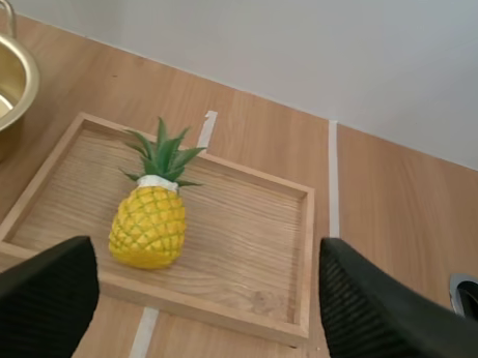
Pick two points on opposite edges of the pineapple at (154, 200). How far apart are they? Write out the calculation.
Physical span: about 11.2 cm
Opposite edges: (142, 267), (167, 136)
Span in pixels = sqrt((167 - 142)^2 + (267 - 136)^2) = 133 px
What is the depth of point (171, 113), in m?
0.480
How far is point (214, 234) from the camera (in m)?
0.381
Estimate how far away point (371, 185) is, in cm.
50.3
